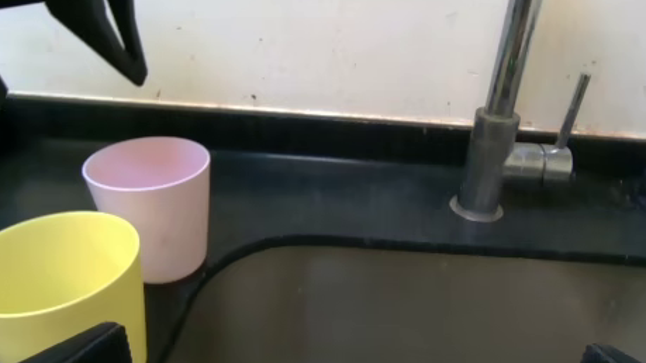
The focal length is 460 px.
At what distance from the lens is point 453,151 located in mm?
475

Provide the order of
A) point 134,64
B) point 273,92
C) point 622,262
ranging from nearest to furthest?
point 134,64, point 622,262, point 273,92

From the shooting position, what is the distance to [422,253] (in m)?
0.372

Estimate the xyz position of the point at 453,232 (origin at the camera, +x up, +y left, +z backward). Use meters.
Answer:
(-0.044, -0.111, -0.382)

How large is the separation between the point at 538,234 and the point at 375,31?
24.2 centimetres

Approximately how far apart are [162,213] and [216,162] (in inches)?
7.52

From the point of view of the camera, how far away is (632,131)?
0.479 m

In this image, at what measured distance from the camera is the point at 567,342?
0.398 meters

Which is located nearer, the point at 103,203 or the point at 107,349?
the point at 107,349

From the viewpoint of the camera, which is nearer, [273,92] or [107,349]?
[107,349]

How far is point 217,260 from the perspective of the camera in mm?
343

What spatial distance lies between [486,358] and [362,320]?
4.93 inches

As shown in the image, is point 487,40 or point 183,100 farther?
point 183,100

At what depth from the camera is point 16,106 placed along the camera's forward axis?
0.485m

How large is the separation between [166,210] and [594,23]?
0.425m

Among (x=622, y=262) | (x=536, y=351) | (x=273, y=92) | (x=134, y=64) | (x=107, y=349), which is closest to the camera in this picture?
(x=107, y=349)

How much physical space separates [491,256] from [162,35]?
37.0cm

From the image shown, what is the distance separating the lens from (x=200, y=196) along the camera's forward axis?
1.002ft

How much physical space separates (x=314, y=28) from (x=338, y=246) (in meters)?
0.216

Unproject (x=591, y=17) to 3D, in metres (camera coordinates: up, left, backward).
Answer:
(0.159, -0.261, -0.434)

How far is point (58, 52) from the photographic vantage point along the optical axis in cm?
47.6

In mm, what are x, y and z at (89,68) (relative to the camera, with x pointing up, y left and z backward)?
(113, 233, -480)

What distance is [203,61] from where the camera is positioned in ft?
1.545
